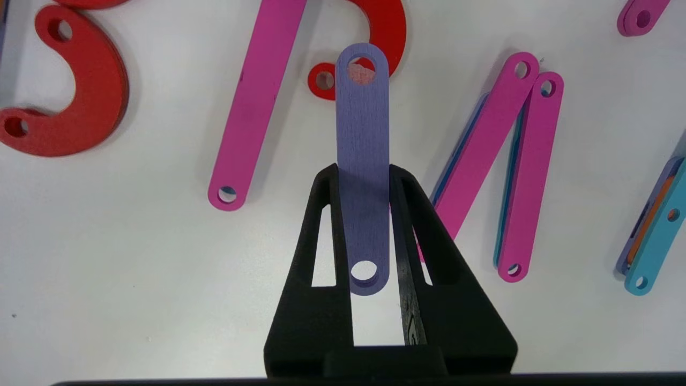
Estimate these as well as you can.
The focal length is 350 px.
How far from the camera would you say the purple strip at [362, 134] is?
Roughly 12.3cm.
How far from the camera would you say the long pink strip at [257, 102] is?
Roughly 17.2cm.
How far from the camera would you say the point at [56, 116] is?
Roughly 16.2cm.
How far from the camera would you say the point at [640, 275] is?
Roughly 23.5cm.
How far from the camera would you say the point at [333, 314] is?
Roughly 7.4cm.
